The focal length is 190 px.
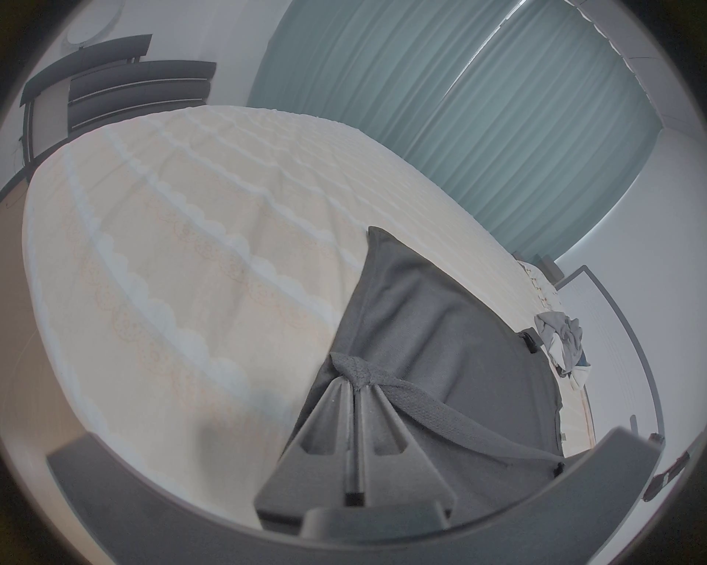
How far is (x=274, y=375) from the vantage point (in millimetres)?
105

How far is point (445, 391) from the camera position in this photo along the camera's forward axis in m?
0.145

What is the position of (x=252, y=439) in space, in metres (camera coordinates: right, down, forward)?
(-0.054, 0.085, 0.078)

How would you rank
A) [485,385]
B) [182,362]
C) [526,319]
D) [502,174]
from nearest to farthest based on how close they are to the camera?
[182,362], [485,385], [526,319], [502,174]

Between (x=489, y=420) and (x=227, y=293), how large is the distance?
10.51 inches

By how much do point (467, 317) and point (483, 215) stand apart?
5.337 ft

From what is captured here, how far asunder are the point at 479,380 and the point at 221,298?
258 millimetres

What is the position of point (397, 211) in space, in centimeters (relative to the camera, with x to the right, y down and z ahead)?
(9.0, -14.3, 36.3)

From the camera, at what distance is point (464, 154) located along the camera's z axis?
3.831 ft

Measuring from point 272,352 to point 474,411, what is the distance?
0.192 meters

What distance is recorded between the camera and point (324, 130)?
21.65 inches

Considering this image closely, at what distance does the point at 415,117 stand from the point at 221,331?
5.715 ft

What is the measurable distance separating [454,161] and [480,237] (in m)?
0.913

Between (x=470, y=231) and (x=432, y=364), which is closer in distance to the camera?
(x=432, y=364)

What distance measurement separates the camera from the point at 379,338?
14.9 centimetres

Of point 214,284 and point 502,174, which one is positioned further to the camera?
point 502,174

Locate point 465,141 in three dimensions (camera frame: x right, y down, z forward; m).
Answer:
(0.857, -1.069, 1.108)

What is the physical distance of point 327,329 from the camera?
14.2 cm

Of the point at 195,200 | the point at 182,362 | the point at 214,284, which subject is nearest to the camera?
the point at 182,362

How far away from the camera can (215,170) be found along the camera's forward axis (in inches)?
7.04

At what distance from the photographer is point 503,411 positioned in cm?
16.2

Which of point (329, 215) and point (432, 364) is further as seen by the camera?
point (329, 215)

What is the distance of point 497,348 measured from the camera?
234mm
